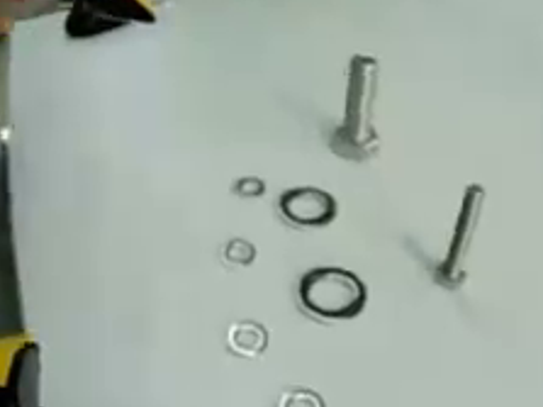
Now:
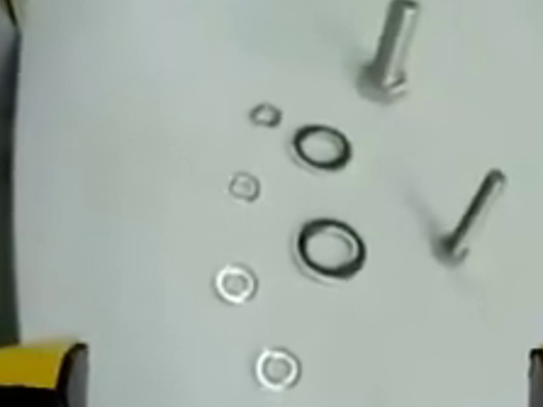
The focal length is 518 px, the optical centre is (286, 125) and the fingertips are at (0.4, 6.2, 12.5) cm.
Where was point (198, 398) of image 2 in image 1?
out of view
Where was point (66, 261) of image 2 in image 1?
[80, 340]
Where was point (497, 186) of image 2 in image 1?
[478, 197]
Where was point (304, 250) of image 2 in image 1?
[306, 298]
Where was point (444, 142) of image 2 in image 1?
[423, 181]
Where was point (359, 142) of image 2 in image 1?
[342, 196]
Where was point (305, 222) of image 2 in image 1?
[303, 274]
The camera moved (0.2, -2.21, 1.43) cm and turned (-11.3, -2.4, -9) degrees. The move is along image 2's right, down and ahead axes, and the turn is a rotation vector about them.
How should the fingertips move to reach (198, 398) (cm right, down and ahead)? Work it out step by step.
In image 1: out of view, so can't triangulate
Depth ≈ 18.1 cm
Right of the camera ≈ -3.4 cm
Down from the camera ≈ 10.7 cm
Offset = (right, down, depth) - fingertips = (-3.4, 10.7, 18.1) - (0.4, 6.2, 12.5) = (-3.8, 4.5, 5.6) cm
Between the fingers? no
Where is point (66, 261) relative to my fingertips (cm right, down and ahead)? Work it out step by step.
In image 1: (80, 340)
Lens distortion: too large to triangulate
Depth ≈ 21.5 cm
Right of the camera ≈ -10.0 cm
Down from the camera ≈ 6.2 cm
Offset = (right, down, depth) - fingertips = (-10.0, 6.2, 21.5) - (0.4, 6.2, 12.5) = (-10.4, 0.0, 9.0) cm
Between the fingers? no
